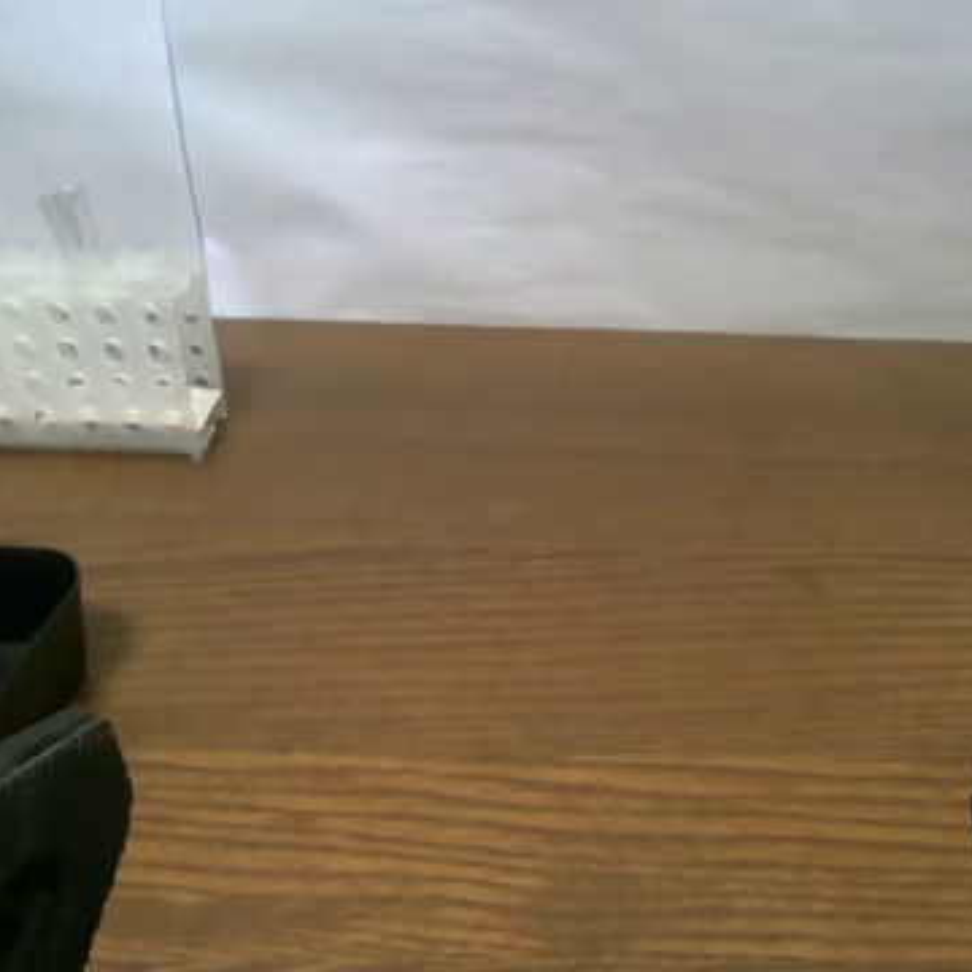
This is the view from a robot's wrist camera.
Question: Reading the photo right to left like a line of Arabic text, do you come to the rack @ (12, 352) before or after the photo's centre?
A) before B) after
Answer: B) after

Question: Should a planner that only sees the left half of the picture be able to grasp the rack @ (12, 352)?
A) no B) yes
Answer: B) yes

